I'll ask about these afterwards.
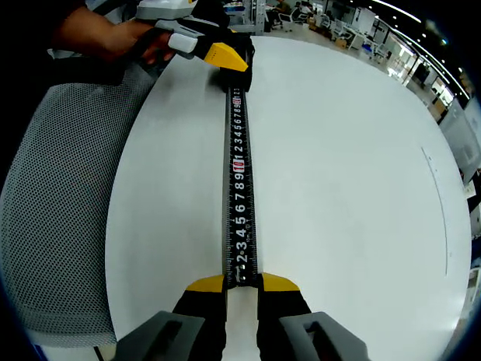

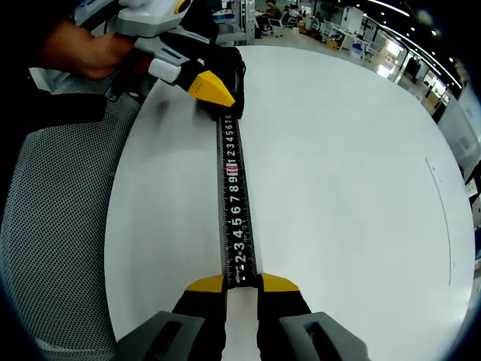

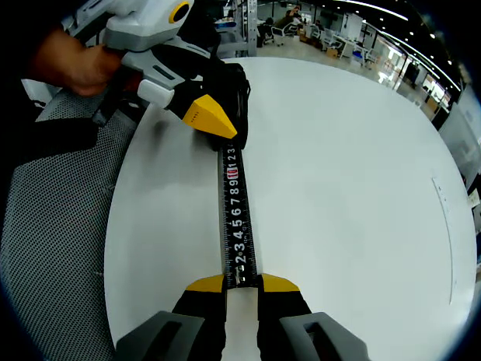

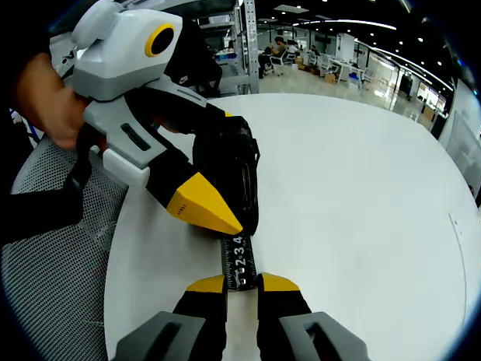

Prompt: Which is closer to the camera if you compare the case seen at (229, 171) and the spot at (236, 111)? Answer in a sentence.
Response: That's the case seen at (229, 171).

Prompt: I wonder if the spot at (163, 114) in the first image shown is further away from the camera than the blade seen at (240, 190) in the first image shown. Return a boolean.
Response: true

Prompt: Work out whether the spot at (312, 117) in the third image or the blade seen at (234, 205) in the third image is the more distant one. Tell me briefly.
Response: Probably the spot at (312, 117) in the third image.

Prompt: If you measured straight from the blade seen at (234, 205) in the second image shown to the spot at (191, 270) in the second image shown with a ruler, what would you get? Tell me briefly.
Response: Around 7.0cm, point to point.

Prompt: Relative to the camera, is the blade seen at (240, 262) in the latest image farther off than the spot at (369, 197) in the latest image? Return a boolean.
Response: false

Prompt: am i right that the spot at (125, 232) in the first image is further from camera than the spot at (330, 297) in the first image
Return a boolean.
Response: true

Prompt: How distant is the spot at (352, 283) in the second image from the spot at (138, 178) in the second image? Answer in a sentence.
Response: It's about 25.9cm.

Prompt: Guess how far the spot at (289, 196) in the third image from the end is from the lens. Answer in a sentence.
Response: The depth is 15.2cm.

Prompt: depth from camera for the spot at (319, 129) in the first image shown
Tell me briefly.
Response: About 18.4cm.

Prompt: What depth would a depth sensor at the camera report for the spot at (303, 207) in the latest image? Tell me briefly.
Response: 16.2cm.

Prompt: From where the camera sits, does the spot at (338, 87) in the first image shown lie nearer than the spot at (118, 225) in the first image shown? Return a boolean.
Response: false

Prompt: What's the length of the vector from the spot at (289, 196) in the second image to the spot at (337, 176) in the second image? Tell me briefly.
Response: roughly 6.4cm

